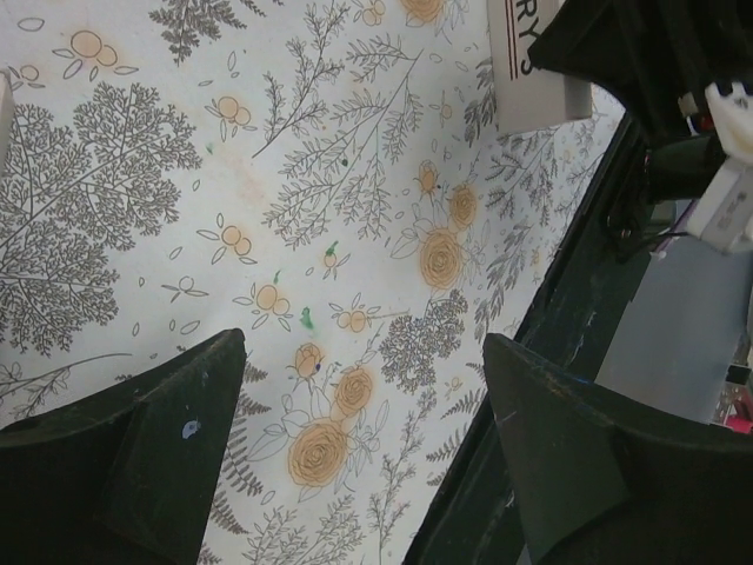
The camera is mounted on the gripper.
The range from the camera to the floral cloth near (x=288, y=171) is 24.1 cm.
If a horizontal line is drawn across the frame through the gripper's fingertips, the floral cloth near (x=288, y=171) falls above it.
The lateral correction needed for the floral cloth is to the left.
